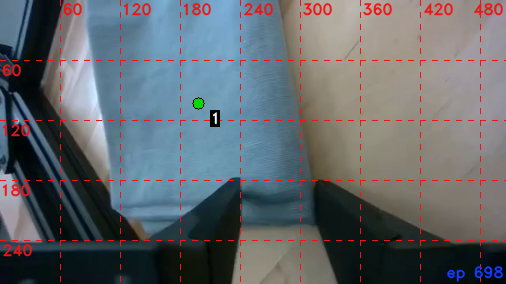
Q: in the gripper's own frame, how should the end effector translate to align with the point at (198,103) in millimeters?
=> Left 39 millimeters, then up 31 millimeters.
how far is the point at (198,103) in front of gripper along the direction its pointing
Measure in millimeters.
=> 34 millimeters.
